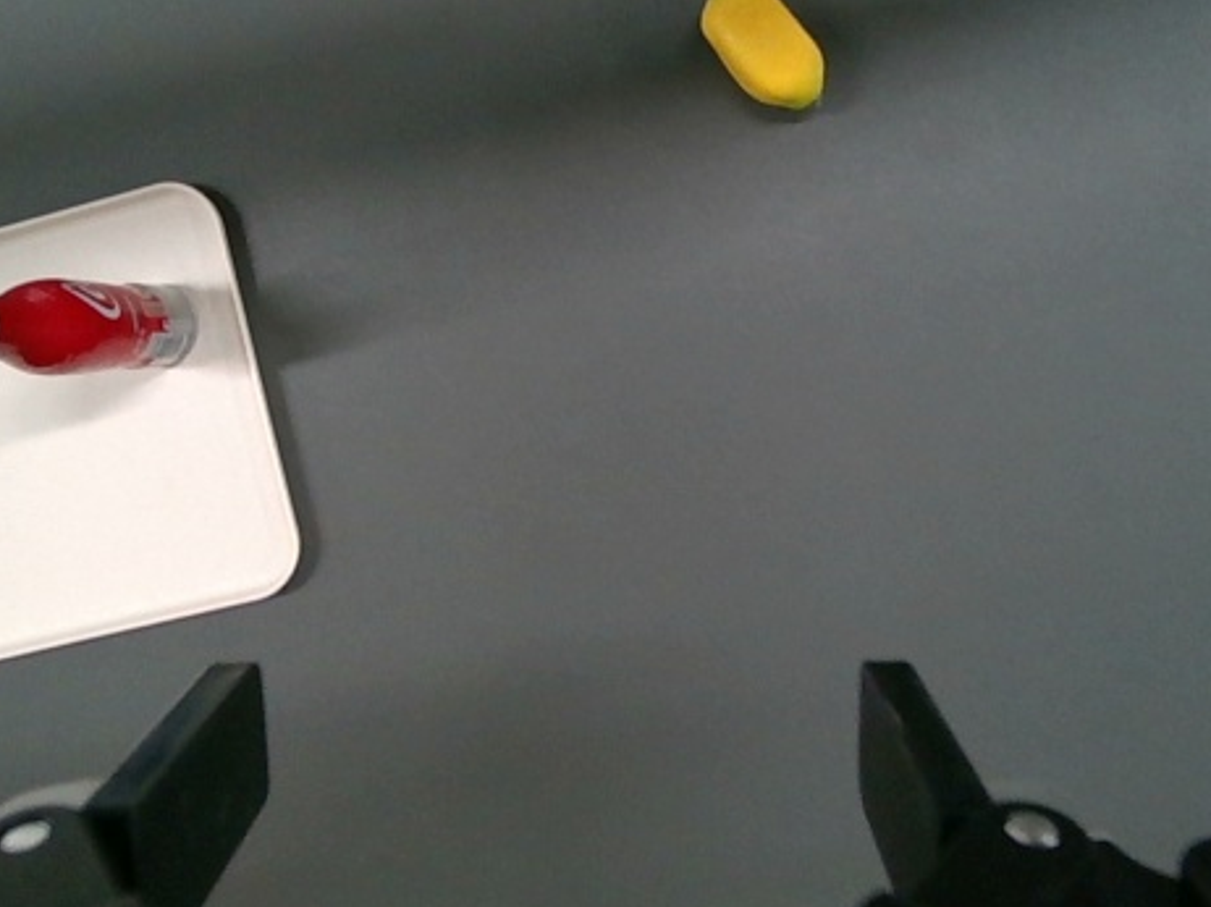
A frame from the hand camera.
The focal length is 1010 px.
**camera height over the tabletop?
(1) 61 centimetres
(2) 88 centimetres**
1

